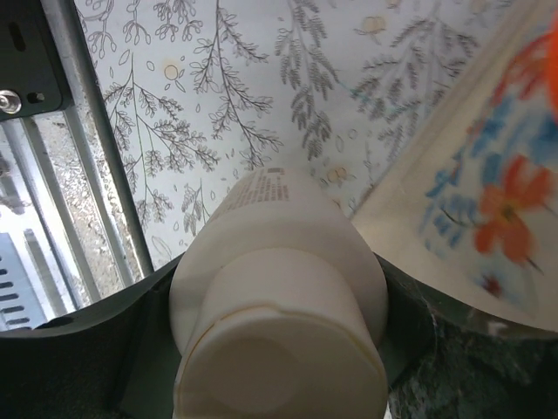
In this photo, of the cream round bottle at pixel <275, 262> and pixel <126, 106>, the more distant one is pixel <126, 106>.
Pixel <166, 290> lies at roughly 0.11 m from the camera.
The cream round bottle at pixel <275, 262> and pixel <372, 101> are 0.18 m apart.
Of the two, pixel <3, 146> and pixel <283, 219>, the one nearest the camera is pixel <283, 219>.
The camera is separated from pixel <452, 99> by 0.23 m.
